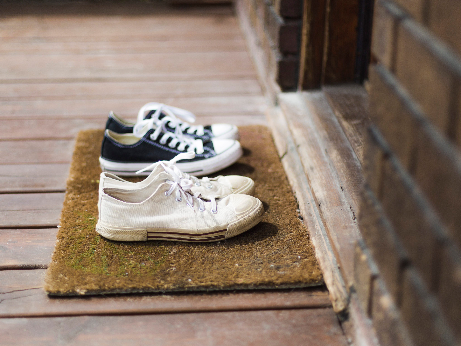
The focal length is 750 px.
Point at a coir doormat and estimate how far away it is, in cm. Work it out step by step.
Pixel: (183, 260)
Endpoints: (58, 243), (307, 232)
Size in the image = sqrt((307 - 58)**2 + (243 - 232)**2) = 249 px
Physical size ~ 40.5 cm
Depth = focal length * physical size / size in the image = 750 * 40.5 / 249 = 122.0 cm
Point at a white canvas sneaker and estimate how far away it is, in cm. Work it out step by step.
Pixel: (174, 214)
Endpoints: (99, 212), (261, 215)
Size in the image = sqrt((261 - 99)**2 + (215 - 212)**2) = 162 px
Physical size ~ 26.7 cm
Depth = focal length * physical size / size in the image = 750 * 26.7 / 162 = 123.6 cm
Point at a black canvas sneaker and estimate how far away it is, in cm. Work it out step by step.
Pixel: (163, 150)
Endpoints: (102, 147), (241, 153)
Size in the image = sqrt((241 - 102)**2 + (153 - 147)**2) = 139 px
Physical size ~ 26.6 cm
Depth = focal length * physical size / size in the image = 750 * 26.6 / 139 = 143.5 cm
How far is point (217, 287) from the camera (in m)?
1.152
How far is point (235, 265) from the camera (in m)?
1.189
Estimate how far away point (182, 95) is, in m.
1.856
